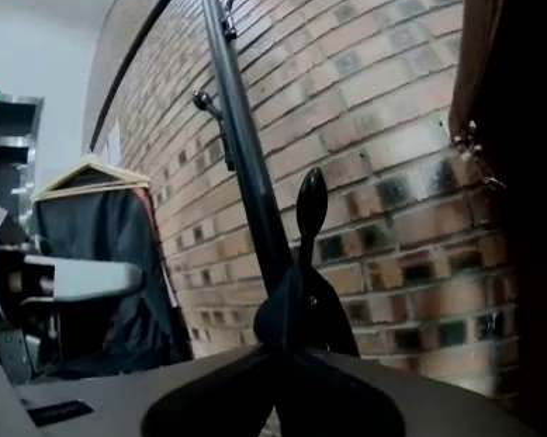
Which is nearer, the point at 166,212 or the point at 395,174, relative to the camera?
the point at 395,174

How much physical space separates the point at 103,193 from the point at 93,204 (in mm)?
56

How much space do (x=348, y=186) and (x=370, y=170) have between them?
45 millimetres

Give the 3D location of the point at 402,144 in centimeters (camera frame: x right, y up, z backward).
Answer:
(19.7, 11.7, -28.9)

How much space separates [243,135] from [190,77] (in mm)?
637

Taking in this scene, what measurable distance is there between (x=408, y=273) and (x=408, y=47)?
0.38 meters

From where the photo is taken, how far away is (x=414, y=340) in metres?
0.28

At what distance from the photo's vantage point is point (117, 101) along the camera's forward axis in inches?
42.39

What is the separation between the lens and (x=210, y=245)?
561 mm

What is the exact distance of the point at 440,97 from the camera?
0.25 meters

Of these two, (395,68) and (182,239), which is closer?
(395,68)

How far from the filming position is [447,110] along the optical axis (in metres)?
0.24

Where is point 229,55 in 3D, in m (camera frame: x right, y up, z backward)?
(-0.044, 0.161, -0.182)

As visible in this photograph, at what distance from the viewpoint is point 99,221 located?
24.72 inches

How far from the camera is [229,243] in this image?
1.693ft

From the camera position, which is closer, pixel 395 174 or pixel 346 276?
pixel 395 174

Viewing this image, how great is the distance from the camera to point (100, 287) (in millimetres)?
144

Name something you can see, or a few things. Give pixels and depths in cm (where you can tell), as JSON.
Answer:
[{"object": "rack hook", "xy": [311, 201], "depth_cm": 12.6}, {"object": "hanger", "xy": [92, 187]}, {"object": "thin black strap", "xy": [297, 307]}]
